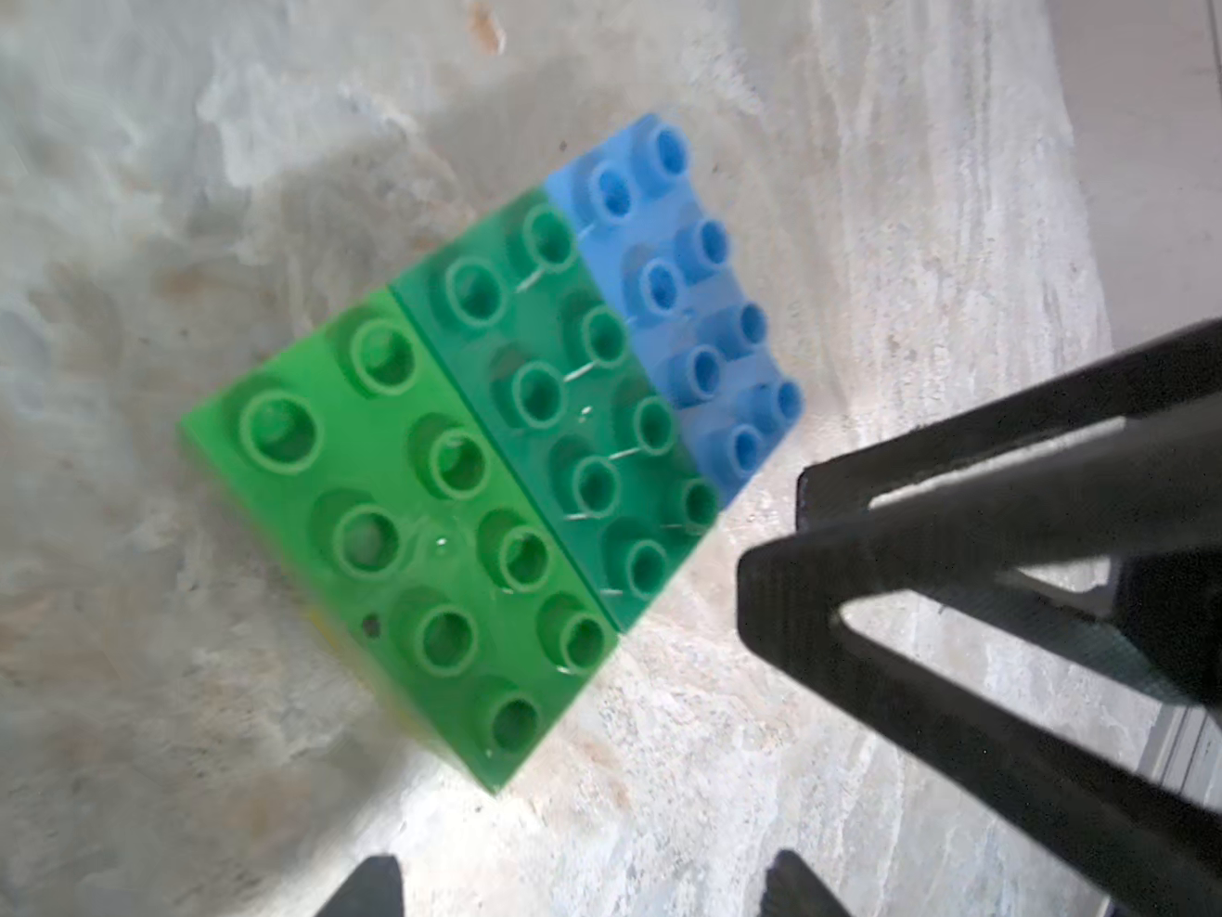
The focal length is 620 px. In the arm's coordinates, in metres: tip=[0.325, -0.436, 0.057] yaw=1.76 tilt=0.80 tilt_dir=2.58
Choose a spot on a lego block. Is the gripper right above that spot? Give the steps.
Lego block: pixel (490, 477)
Where the gripper would land: (477, 800)
Error right in the picture: about -0.010 m, ignoring height (the point only appears right of the landing spot because of the viewpoint)
Error up in the picture: about 0.057 m
Picture right, in the arm's axes = (cos(yaw), sin(yaw)) = (cos(1.76), sin(1.76)) = (-0.188, 0.982)
Picture up, in the arm's axes = (-sin(yaw), cos(yaw)) = (-0.982, -0.188)
Move = error right * picture right + error up * picture up = -0.010 * (-0.188, 0.982) + 0.057 * (-0.982, -0.188) = (-0.054, -0.021) m
Target = tip + move = (0.325, -0.436) + (-0.054, -0.021) = (0.271, -0.457) m
Distance to move = sqrt((-0.054)^2 + (-0.021)^2) = 0.058 m
Lined up (within 0.02 m)? 0.058 >= 0.02, so no
